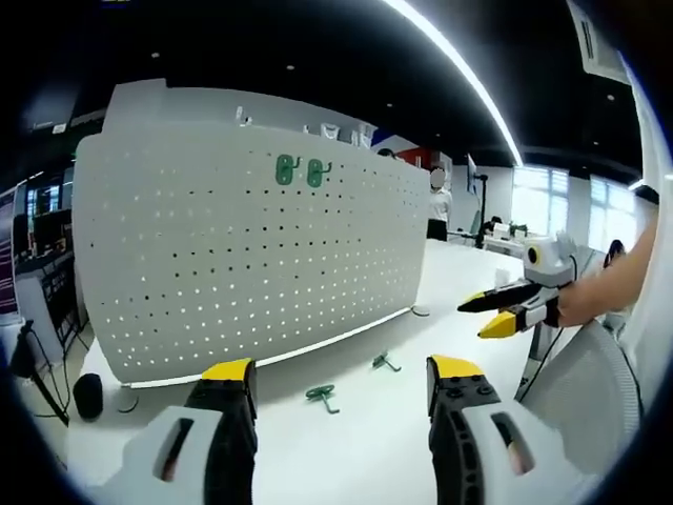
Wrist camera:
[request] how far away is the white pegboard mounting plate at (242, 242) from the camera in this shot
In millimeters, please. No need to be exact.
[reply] Around 282 millimeters
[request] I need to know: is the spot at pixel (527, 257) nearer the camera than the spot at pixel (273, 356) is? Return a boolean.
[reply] True
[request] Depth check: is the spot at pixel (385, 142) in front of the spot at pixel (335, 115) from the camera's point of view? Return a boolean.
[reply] False
